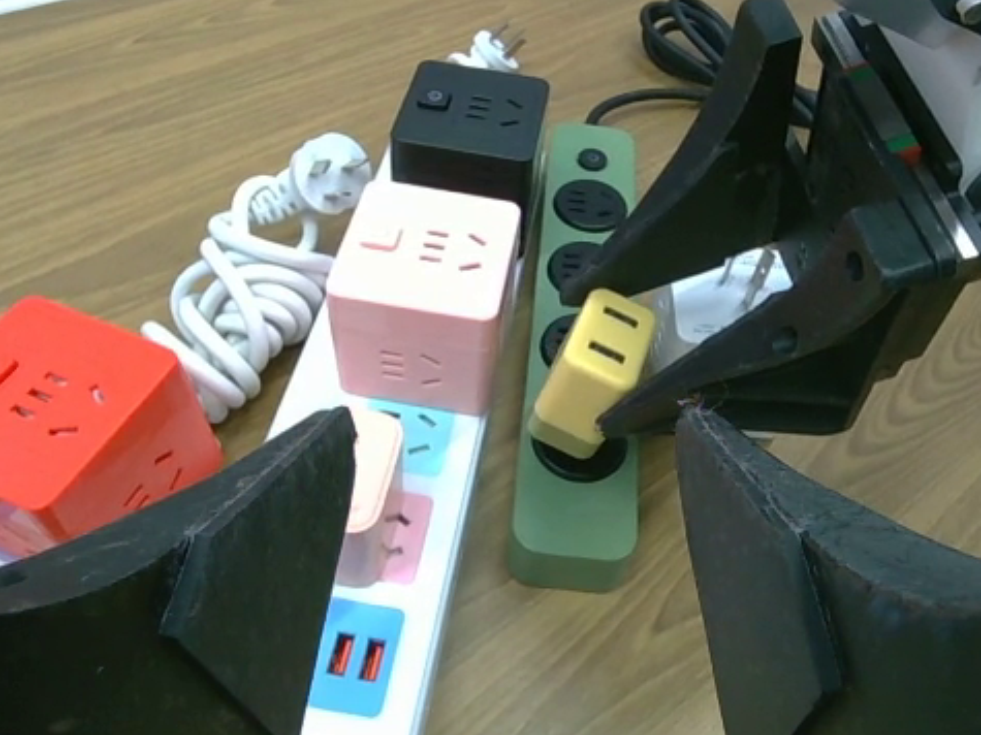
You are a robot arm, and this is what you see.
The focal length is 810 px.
**Question:** Is the red cube at (60, 422) right or left of the gripper's fingertips from this viewpoint?
(A) right
(B) left
**Answer:** B

**Question:** gripper close to the green power strip at (575, 508): should it move right or left to line up?
(A) left
(B) right
**Answer:** B

